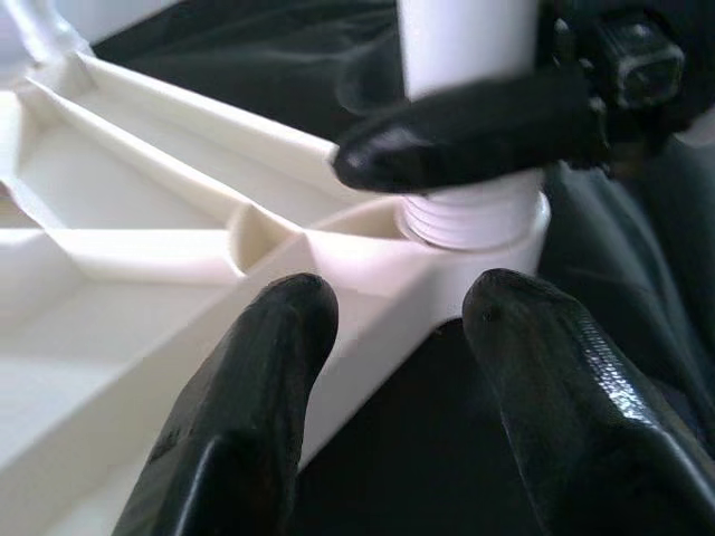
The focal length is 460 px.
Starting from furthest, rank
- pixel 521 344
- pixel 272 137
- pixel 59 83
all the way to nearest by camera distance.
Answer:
1. pixel 59 83
2. pixel 272 137
3. pixel 521 344

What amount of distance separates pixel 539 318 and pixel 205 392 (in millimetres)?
51

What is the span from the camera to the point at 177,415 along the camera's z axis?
0.061m

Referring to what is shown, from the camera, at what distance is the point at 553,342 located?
0.219 ft

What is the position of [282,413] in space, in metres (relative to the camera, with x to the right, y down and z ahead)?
(-0.010, 0.020, 0.062)

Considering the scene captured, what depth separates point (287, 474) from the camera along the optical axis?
0.063 meters

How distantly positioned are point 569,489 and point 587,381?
1.5 cm

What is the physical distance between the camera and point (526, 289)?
3.31 inches

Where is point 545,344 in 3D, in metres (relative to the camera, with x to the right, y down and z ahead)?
(0.028, 0.011, 0.068)

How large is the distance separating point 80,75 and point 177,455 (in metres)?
0.359

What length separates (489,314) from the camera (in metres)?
0.089

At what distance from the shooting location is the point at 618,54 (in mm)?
92

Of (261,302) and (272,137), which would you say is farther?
(272,137)

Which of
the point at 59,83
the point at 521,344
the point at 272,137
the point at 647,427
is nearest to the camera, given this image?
the point at 647,427

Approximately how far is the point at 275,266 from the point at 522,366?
0.066m

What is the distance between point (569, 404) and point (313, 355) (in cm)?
4.2

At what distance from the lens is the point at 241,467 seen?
0.056 metres

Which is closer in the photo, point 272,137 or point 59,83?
point 272,137

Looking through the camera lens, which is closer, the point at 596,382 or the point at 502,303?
the point at 596,382

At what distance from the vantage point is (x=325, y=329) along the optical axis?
9.0 cm

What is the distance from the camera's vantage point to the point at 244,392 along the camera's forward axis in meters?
0.060

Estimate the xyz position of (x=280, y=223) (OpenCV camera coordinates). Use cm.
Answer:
(-2.2, -1.3, 12.8)
